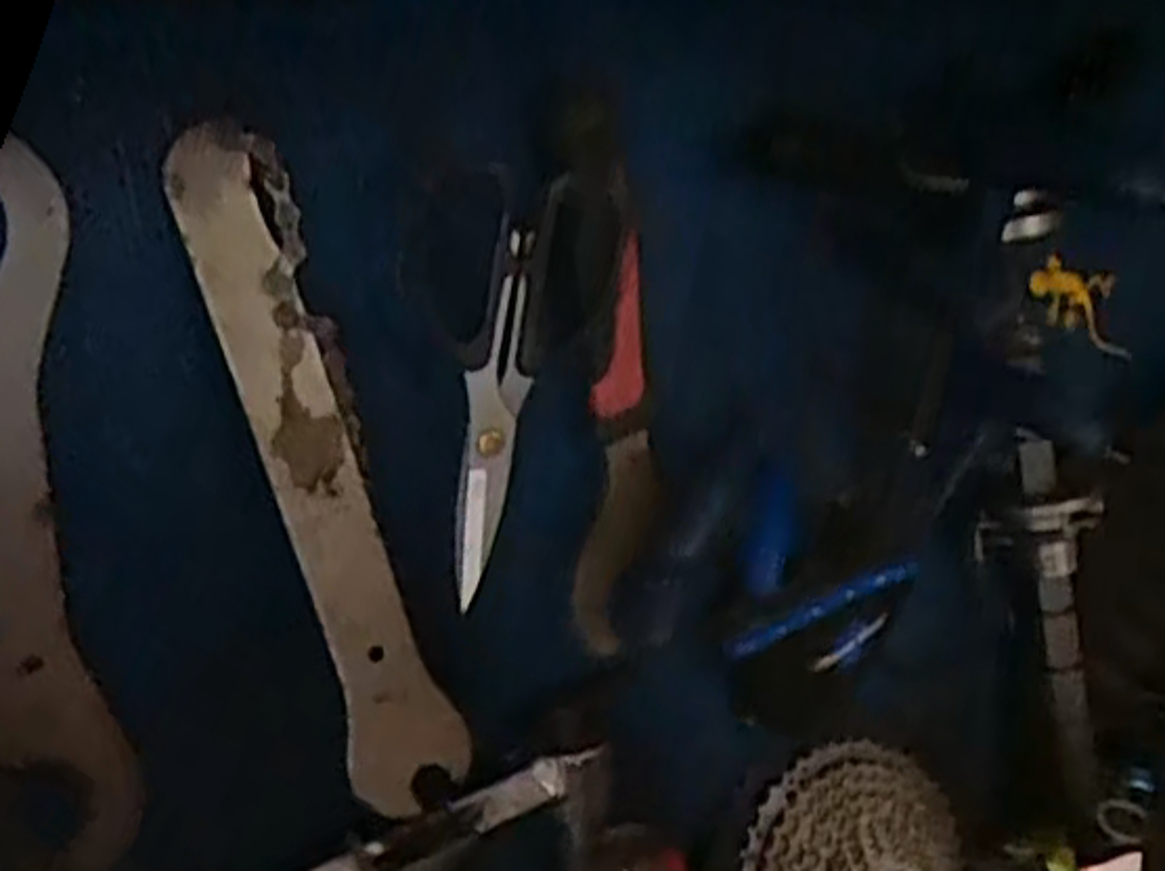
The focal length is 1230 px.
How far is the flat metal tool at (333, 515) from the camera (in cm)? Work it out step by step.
Opposite edges: (201, 122), (417, 815)
Physical size across the view ~ 27.0 cm
Size in pixels = sqrt((417 - 201)**2 + (815 - 122)**2) = 726 px
Depth = focal length * physical size / size in pixels = 1230 * 27.0 / 726 = 45.7 cm
